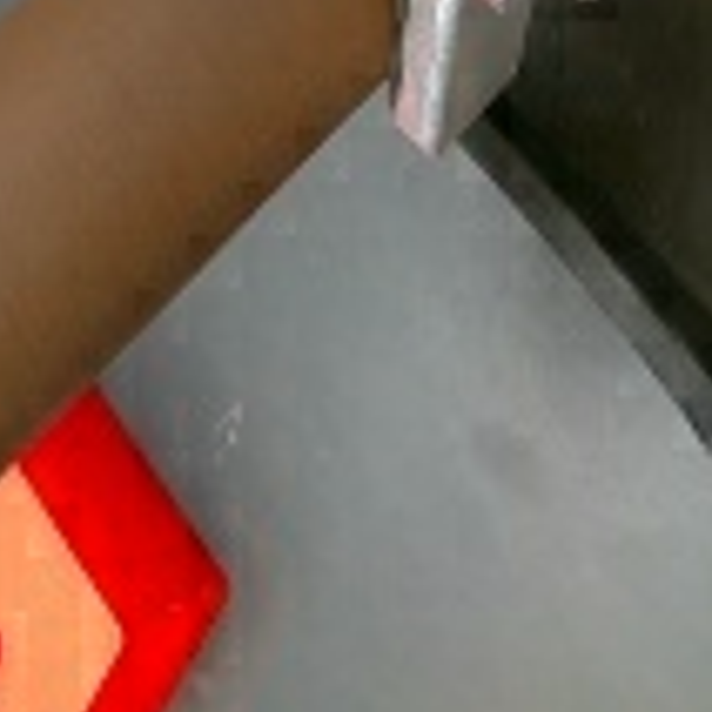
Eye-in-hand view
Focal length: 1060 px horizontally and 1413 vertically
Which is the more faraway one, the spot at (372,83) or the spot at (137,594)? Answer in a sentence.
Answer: Comparing the spot at (137,594) and the spot at (372,83), the more distant object is the spot at (137,594).
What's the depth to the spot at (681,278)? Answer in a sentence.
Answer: The camera depth at the spot at (681,278) is 24.1cm.
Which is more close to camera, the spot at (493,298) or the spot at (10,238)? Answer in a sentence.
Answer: Comparing the spot at (493,298) with the spot at (10,238), the nearer to the camera is the spot at (10,238).
